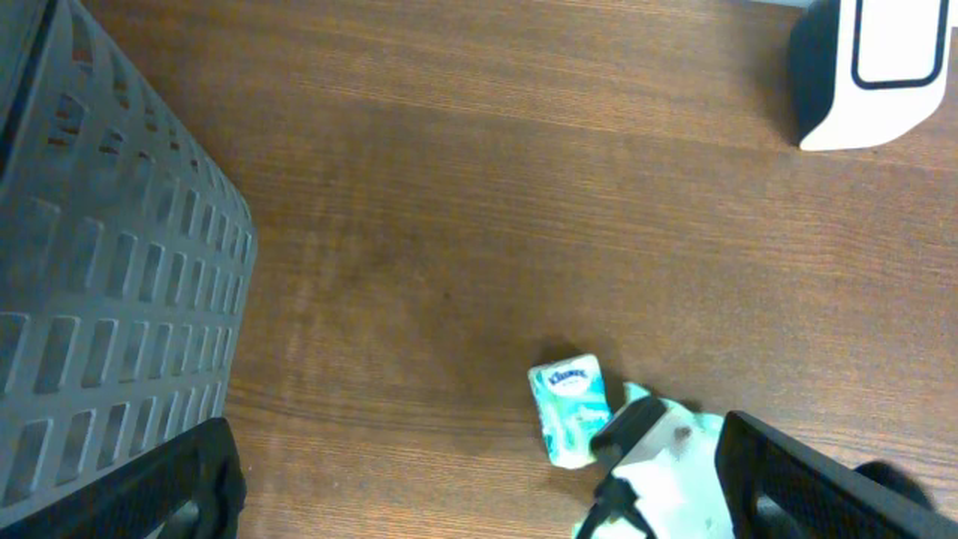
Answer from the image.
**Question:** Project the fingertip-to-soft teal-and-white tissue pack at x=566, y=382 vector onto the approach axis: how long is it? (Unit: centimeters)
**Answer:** 22 cm

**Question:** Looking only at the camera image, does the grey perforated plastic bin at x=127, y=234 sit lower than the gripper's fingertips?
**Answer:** no

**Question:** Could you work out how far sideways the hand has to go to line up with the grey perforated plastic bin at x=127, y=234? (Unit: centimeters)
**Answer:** left by 16 cm

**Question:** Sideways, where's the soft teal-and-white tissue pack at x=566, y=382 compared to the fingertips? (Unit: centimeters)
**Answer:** right by 6 cm

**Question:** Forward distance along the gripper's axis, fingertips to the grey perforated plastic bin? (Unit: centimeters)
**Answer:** 13 cm

